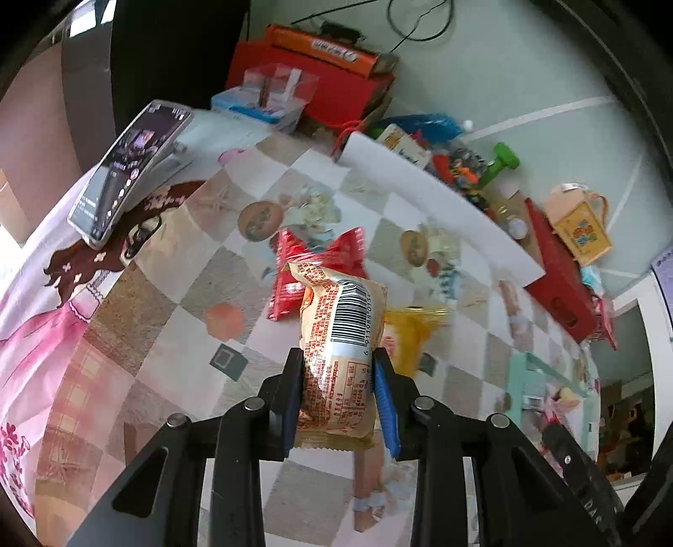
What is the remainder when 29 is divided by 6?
The remainder is 5

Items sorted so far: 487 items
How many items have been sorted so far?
So far, 487 items have been sorted.

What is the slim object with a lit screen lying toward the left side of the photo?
It is a smartphone.

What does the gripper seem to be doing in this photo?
It seems to be picking up or holding a small packaged item over a table.

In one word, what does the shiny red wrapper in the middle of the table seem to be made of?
Plastic

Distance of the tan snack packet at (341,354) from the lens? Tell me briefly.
About 106 millimeters.

